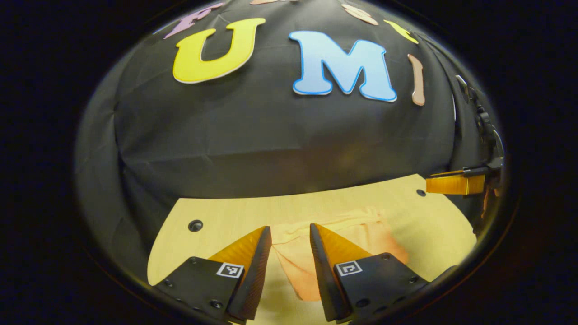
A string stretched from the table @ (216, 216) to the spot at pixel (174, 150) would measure 31.3 cm.
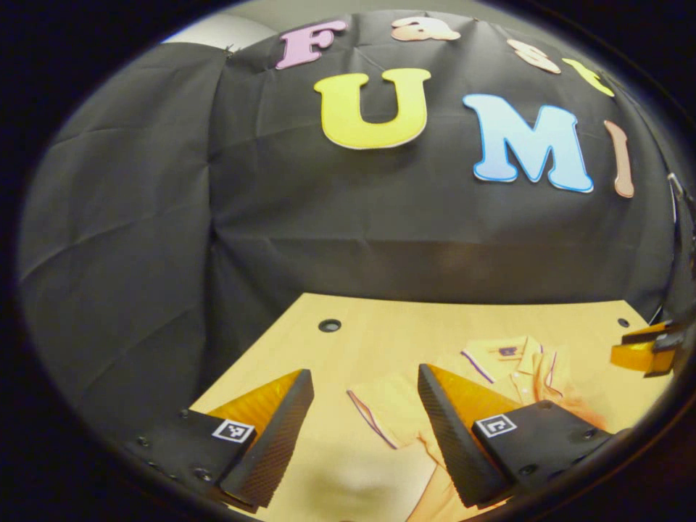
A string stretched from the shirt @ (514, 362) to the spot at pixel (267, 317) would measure 83.3 cm.
